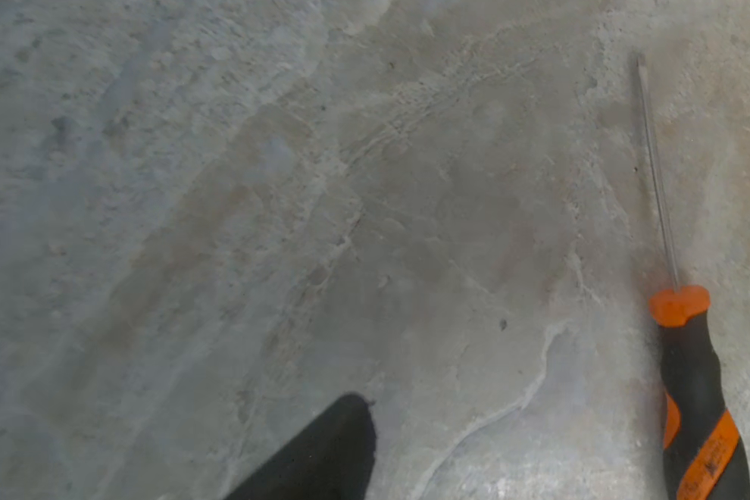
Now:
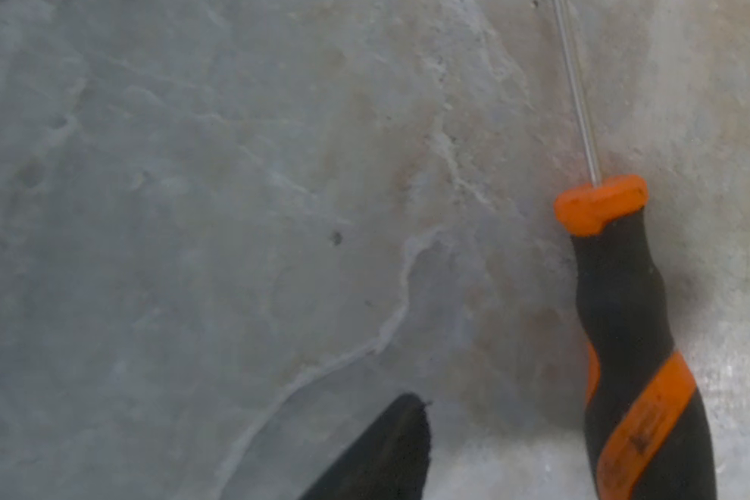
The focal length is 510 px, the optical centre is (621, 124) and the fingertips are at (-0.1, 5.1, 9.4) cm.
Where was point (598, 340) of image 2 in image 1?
[678, 397]
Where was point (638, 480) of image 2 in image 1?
[709, 495]
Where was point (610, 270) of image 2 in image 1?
[688, 348]
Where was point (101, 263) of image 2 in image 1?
[352, 339]
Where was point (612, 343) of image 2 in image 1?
[689, 399]
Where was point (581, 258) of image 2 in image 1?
[665, 341]
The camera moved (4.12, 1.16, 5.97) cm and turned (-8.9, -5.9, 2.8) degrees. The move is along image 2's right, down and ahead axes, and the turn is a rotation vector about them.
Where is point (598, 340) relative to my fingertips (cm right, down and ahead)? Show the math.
Same point in image 1: (678, 397)
Lens distortion: small
Without the rotation = (678, 397) rotated by (8.9, 5.9, -2.8) degrees = (737, 302)
Disparity in x = 737 - 598 = 139 px
Pixels from centre = 737 - 621 = 116 px
Depth = (focal length * move right - pixels from centre * move ahead) / disparity = (510 * 4.12 - 116 * 5.97) / 139 = (2101.2 - 692.52) / 139 = 1408.68 / 139 = 10.1 cm
Right of the camera ~ -0.4 cm
Down from the camera ~ 4.0 cm
From the fingertips = (right, down, depth) - fingertips = (-0.4, 4.0, 10.1) - (-0.1, 5.1, 9.4) = (-0.3, -1.1, 0.7) cm
Between the fingers? maybe
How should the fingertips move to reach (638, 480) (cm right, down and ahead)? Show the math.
Same point in image 1: (709, 495)
Lens distortion: small
Without the rotation = (709, 495) rotated by (8.9, 5.9, -2.8) degrees = (769, 387)
Disparity in x = 769 - 638 = 131 px
Pixels from centre = 769 - 621 = 148 px
Depth = (focal length * move right - pixels from centre * move ahead) / disparity = (510 * 4.12 - 148 * 5.97) / 131 = (2101.2 - 883.56) / 131 = 1217.64 / 131 = 9.3 cm
Right of the camera ~ 0.3 cm
Down from the camera ~ 6.1 cm
From the fingertips = (right, down, depth) - fingertips = (0.3, 6.1, 9.3) - (-0.1, 5.1, 9.4) = (0.4, 1.0, -0.1) cm
Between the fingers? yes
